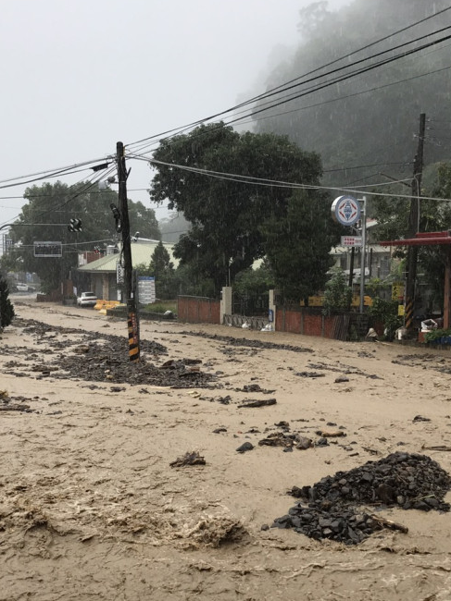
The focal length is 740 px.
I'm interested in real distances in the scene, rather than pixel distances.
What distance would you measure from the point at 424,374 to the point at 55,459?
1257 cm

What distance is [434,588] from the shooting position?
240 inches

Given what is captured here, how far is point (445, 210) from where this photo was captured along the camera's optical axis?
3399 centimetres

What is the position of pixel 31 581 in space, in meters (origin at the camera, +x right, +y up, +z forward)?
(-1.67, -2.43, 6.25)

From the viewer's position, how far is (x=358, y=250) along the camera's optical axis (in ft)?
165

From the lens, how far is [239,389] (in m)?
17.4

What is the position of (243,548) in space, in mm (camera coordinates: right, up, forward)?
(168, -2359, 6931)

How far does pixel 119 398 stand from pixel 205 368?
6.78 meters

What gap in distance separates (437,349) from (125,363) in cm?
1122

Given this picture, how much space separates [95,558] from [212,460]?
350cm

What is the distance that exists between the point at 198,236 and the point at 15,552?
130ft

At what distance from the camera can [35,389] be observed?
17.4 m

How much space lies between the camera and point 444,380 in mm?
18954

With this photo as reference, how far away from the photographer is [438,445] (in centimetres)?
1104

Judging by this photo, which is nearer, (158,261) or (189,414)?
(189,414)

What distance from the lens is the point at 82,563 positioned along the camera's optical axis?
6.63 meters

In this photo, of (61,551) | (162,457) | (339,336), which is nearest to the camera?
(61,551)

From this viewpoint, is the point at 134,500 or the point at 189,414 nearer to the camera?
the point at 134,500

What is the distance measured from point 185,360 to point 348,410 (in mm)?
10635

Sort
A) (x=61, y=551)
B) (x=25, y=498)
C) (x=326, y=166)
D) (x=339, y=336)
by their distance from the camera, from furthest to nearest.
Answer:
(x=326, y=166) > (x=339, y=336) > (x=25, y=498) > (x=61, y=551)

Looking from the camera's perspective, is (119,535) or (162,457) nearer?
(119,535)

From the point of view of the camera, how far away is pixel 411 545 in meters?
6.97

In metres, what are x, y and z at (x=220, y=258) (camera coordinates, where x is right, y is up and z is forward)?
(-0.29, 2.51, 45.01)
